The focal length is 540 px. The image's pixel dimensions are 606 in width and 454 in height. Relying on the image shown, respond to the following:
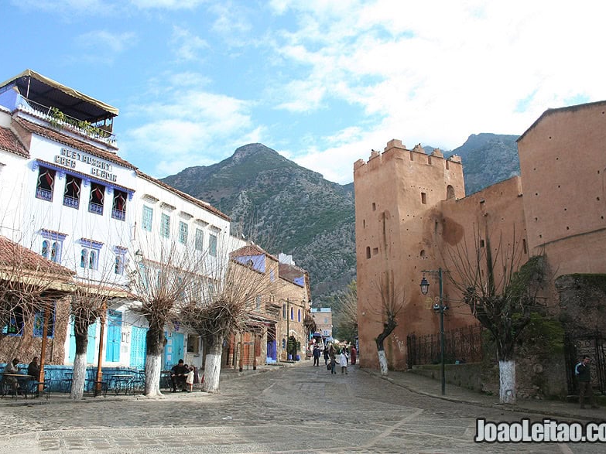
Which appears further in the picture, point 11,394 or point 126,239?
point 126,239

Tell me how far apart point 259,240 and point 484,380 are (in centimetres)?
6099

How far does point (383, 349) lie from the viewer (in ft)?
100

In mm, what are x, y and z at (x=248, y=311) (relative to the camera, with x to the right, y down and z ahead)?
(-2109, 3239, 20805)

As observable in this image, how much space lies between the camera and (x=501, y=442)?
979 centimetres

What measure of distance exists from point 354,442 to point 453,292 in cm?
2804

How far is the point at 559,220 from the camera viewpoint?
882 inches

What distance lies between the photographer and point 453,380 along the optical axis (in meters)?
23.5

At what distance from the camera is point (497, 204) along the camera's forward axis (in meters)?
31.7

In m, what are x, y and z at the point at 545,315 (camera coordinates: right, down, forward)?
(8.34, 3.07, 18.70)

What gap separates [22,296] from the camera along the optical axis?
44.7 ft

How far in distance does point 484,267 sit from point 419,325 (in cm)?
580

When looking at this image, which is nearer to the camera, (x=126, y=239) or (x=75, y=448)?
(x=75, y=448)

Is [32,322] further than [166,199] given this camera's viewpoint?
No

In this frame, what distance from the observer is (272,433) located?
1012cm

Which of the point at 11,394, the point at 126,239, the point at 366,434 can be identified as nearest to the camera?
the point at 366,434

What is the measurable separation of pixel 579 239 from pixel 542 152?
4641 millimetres

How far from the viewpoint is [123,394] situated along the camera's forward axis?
18.1m

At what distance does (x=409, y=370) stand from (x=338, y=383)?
8853 millimetres

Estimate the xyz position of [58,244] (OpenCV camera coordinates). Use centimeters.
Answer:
(-958, 70, 2120)

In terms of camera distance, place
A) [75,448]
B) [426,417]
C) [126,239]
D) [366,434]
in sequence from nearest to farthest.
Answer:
[75,448] → [366,434] → [426,417] → [126,239]

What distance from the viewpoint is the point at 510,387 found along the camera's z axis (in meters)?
15.8

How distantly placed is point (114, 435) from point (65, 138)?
16152 millimetres
